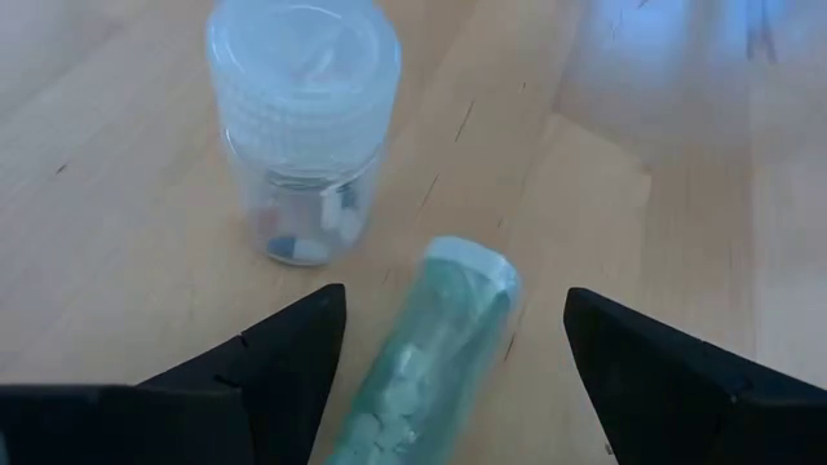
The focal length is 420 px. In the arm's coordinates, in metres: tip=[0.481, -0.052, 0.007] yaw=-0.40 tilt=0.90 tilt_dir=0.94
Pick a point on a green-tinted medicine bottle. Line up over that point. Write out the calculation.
Green-tinted medicine bottle: pixel (433, 349)
Where the gripper would land: (456, 309)
Gap right in the image ≈ -0.006 m
Gap up in the image ≈ -0.010 m
Image right, in the arm's axes = (cos(yaw), sin(yaw)) = (cos(-0.40), sin(-0.40)) = (0.921, -0.389)
Image up, in the arm's axes = (-sin(yaw), cos(yaw)) = (0.389, 0.921)
Move = gap right × image right + gap up × image up = -0.006 × (0.921, -0.389) + (-0.010) × (0.389, 0.921) = (-0.009, -0.007) m
Target = tip + move = (0.481, -0.052) + (-0.009, -0.007) = (0.472, -0.059) m
Distance to move = √((-0.009)² + (-0.007)²) = 0.011 m
Lined up before moving (within 0.02 m)? 0.011 < 0.02, so yes
